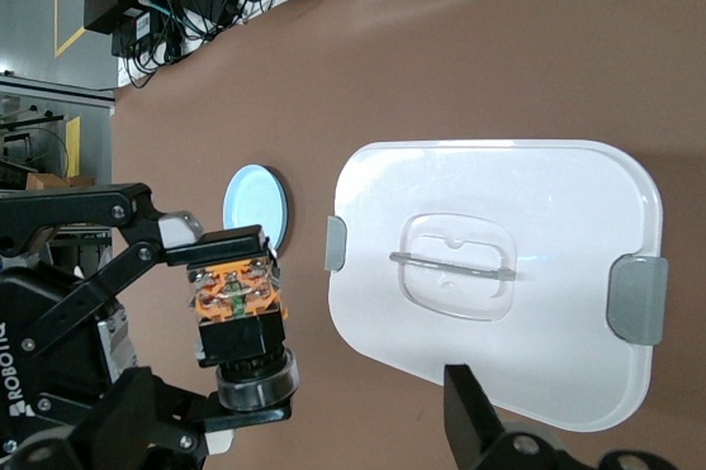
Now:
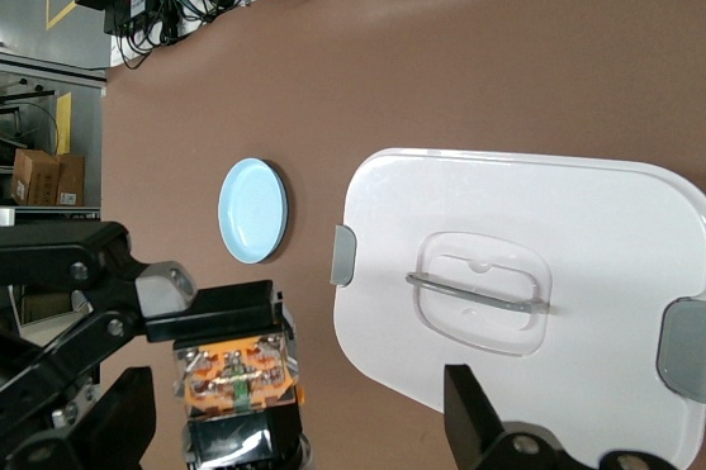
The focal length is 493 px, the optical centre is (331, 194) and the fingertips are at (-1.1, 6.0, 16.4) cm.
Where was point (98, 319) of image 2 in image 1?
[132, 249]
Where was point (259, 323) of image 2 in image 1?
[250, 250]
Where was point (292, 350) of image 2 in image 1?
[275, 273]
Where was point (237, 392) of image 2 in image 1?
[235, 303]
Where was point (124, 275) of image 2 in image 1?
[150, 217]
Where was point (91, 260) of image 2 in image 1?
[127, 204]
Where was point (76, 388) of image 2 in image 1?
[115, 306]
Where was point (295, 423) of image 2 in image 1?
[280, 330]
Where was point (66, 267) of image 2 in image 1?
[109, 209]
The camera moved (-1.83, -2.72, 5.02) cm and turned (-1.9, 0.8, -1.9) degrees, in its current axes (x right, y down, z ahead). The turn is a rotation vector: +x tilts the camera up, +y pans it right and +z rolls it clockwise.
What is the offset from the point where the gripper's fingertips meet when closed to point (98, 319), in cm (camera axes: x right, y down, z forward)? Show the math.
Match in image 1: (132, 249)
Lens distortion: small
Without the rotation = (132, 249) rotated by (1.9, -0.8, 1.9) degrees = (123, 226)
Shift in y = 226 - 319 = -93 px
Pixels from centre = 226 - 194 = 32 px
Depth = (focal length * move down - pixels from centre * move ahead) / shift = (493 * (-2.72) - 32 * 5.02) / (-93) = (-1340.96 - 160.64) / (-93) = -1501.6 / (-93) = 16.1 cm
Right of the camera = (x - centre x) * depth / focal length = (98 - 331) * 16.1 / 493 = -7.6 cm
Down from the camera = (y - centre y) * depth / focal length = (319 - 194) * 16.1 / 493 = 4.1 cm
Offset = (right, down, depth) - fingertips = (-7.6, 4.1, 16.1) - (-1.1, 6.0, 16.4) = (-6.5, -1.9, -0.3) cm
If I closed now, would that point be between the fingertips? no
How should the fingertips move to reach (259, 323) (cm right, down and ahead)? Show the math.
Match in image 1: (250, 250)
Lens distortion: small
Without the rotation = (250, 250) rotated by (1.9, -0.8, 1.9) degrees = (242, 231)
Shift in y = 231 - 323 = -92 px
Pixels from centre = 231 - 194 = 37 px
Depth = (focal length * move down - pixels from centre * move ahead) / shift = (493 * (-2.72) - 37 * 5.02) / (-92) = (-1340.96 - 185.74) / (-92) = -1526.7 / (-92) = 16.6 cm
Right of the camera = (x - centre x) * depth / focal length = (259 - 331) * 16.6 / 493 = -2.4 cm
Down from the camera = (y - centre y) * depth / focal length = (323 - 194) * 16.6 / 493 = 4.3 cm
Offset = (right, down, depth) - fingertips = (-2.4, 4.3, 16.6) - (-1.1, 6.0, 16.4) = (-1.3, -1.7, 0.2) cm
If I closed now, would that point be between the fingertips? maybe
